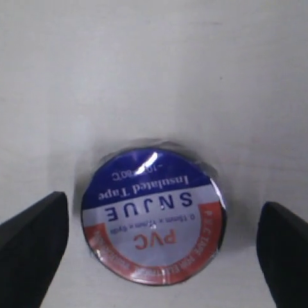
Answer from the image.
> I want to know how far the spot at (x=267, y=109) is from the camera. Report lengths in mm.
~117 mm.
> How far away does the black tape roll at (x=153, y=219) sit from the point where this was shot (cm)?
~11 cm.
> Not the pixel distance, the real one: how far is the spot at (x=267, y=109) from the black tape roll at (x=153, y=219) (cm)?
~6 cm.
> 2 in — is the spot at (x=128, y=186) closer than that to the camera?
No.
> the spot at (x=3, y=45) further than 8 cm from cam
Yes.
